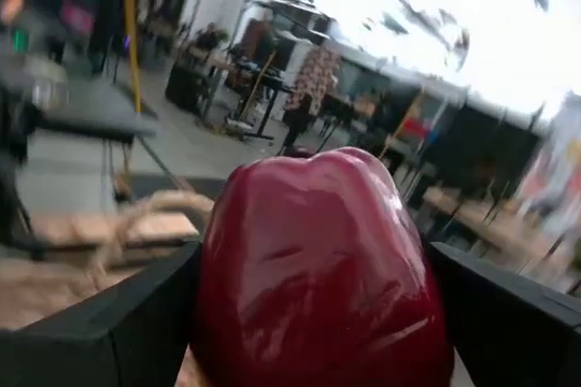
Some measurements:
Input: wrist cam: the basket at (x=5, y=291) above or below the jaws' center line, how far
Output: down 5.2 inches
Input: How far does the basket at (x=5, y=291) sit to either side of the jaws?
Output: left 10.3 inches
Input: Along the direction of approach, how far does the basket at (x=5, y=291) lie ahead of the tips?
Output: ~6.3 inches
